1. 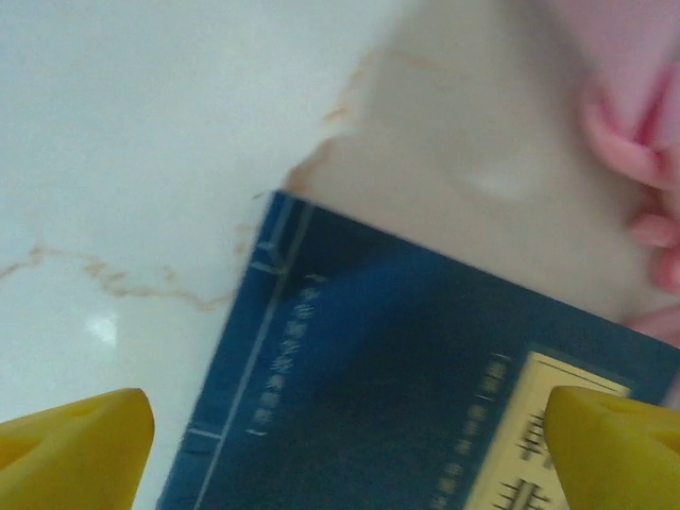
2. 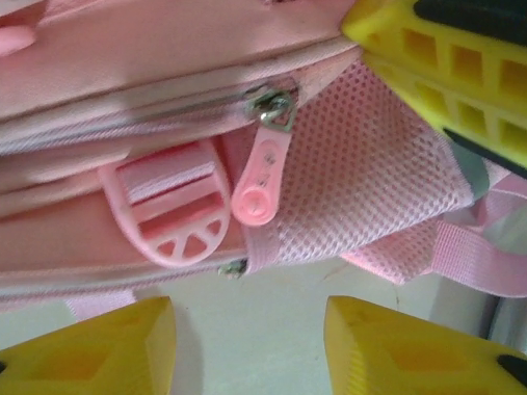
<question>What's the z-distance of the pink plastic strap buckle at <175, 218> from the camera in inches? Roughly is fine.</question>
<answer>4 inches</answer>
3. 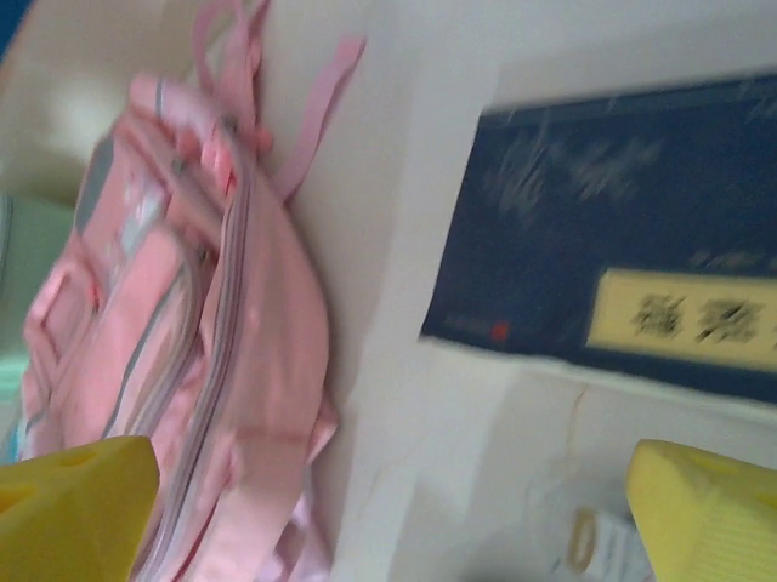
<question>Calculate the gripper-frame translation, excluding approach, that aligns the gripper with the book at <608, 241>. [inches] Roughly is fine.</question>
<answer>4 inches right / 0 inches up</answer>
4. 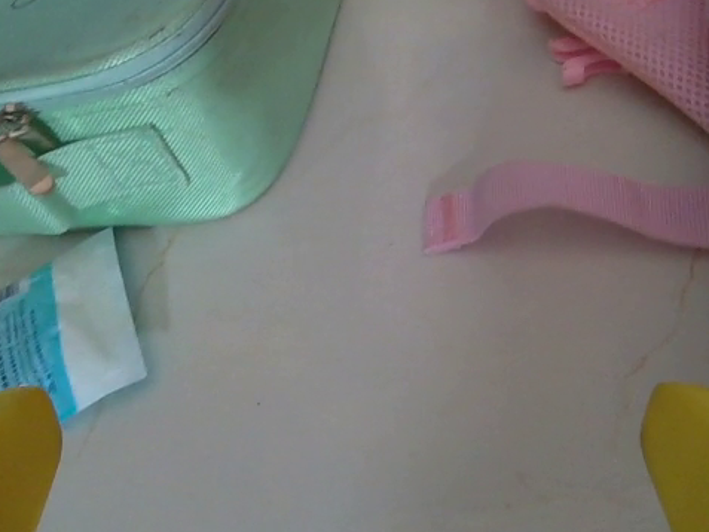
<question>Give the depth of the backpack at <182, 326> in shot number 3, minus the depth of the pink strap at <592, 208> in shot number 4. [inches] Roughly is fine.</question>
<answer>4 inches</answer>
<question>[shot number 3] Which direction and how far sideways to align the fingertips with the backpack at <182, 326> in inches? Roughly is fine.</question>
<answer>5 inches left</answer>
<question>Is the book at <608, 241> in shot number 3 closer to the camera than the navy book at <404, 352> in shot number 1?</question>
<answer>nope</answer>
